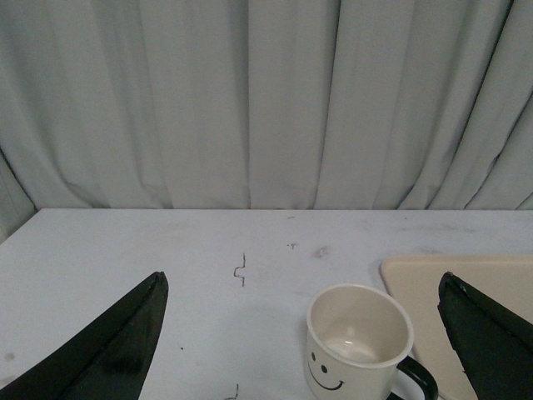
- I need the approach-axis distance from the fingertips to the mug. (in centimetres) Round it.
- 18 cm
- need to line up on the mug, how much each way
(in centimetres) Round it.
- 10 cm to the right, 25 cm down
